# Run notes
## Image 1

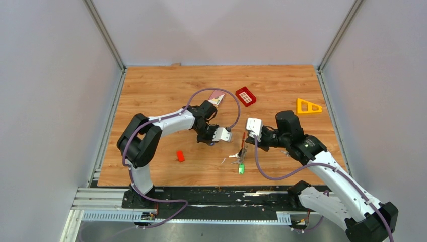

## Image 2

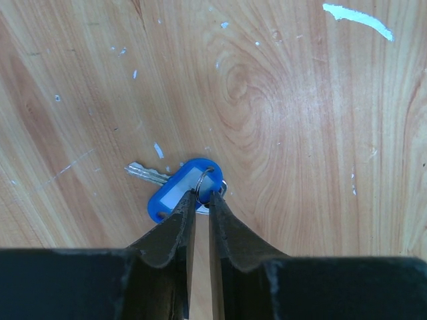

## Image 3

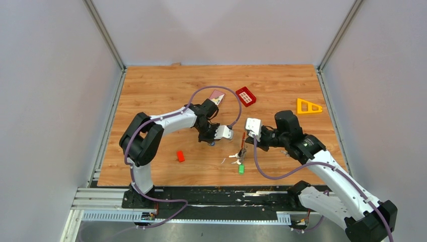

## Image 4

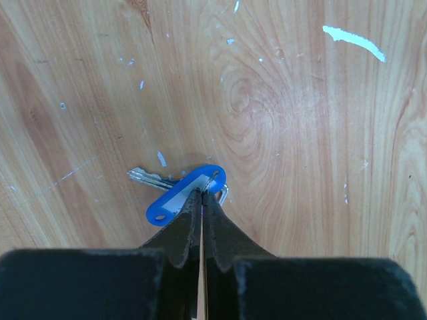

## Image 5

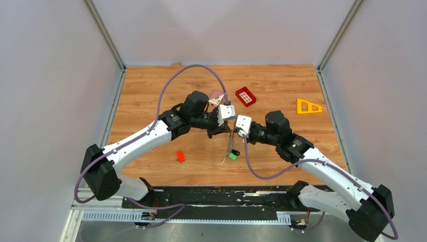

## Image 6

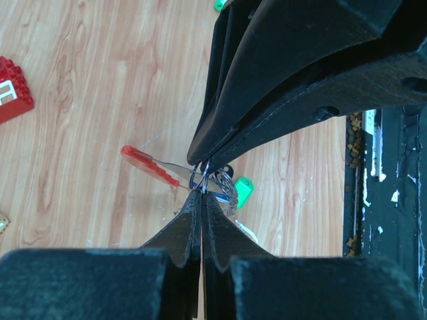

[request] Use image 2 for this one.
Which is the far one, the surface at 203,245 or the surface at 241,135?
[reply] surface at 203,245
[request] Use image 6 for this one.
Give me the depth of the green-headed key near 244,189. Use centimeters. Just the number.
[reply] 33.2
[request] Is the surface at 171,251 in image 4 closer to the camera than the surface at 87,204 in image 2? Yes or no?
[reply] Yes
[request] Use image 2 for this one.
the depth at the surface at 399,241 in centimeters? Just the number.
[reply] 16.5
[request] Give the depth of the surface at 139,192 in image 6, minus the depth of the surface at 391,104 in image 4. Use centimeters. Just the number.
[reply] 20.5
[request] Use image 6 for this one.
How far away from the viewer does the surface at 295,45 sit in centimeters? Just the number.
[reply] 7.3
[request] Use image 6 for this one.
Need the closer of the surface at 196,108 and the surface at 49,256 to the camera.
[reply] surface at 49,256
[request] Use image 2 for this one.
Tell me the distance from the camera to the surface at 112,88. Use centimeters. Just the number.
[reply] 13.4
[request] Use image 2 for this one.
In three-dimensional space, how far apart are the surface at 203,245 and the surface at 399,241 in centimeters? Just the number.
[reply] 11.2
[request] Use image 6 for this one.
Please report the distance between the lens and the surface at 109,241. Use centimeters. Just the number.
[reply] 33.6
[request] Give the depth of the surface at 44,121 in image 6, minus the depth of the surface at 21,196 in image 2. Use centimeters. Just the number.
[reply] 20.9
